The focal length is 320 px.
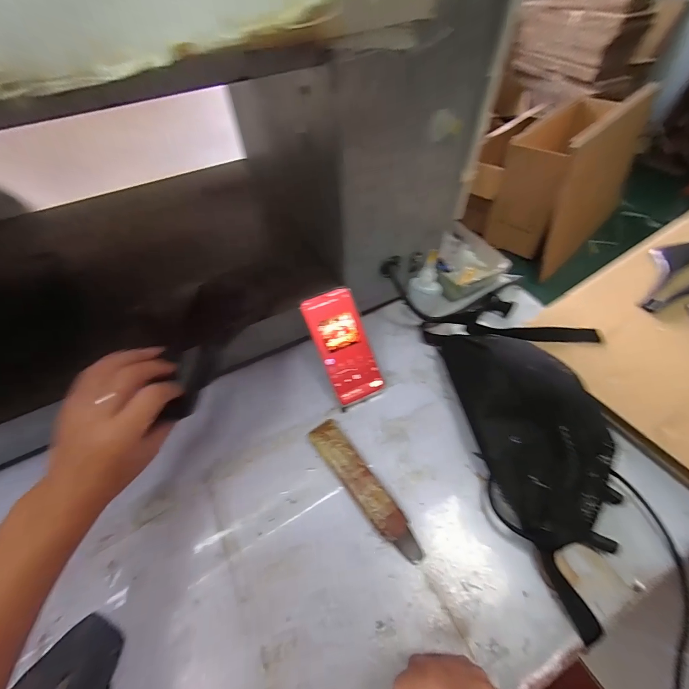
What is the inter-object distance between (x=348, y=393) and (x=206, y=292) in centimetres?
24.7

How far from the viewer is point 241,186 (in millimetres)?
634

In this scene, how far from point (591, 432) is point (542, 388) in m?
0.062

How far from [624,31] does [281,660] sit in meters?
2.950

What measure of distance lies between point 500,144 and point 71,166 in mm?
1783

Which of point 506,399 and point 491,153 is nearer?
point 506,399

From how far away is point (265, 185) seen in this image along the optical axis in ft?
2.096

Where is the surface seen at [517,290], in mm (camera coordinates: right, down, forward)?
(312, -97, 576)

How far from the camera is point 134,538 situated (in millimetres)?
371

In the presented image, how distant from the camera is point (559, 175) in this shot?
1.392m

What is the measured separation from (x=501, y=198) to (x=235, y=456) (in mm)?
1884

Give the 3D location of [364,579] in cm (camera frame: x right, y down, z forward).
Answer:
(2.1, 25.3, 34.3)

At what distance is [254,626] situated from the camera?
1.053 ft

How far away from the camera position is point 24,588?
247mm

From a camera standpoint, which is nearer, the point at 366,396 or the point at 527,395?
the point at 527,395

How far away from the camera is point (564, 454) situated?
34.3cm

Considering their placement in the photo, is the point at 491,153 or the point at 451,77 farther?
the point at 491,153

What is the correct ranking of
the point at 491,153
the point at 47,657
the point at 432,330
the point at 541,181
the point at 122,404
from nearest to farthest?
the point at 122,404
the point at 47,657
the point at 432,330
the point at 541,181
the point at 491,153

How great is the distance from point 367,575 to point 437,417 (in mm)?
206

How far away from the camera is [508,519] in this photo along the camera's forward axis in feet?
1.164

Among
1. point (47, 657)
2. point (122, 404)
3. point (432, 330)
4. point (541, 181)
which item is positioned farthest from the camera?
point (541, 181)

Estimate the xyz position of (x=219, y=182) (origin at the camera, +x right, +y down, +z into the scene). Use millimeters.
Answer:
(-245, -317, 626)

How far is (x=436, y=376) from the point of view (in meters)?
0.476
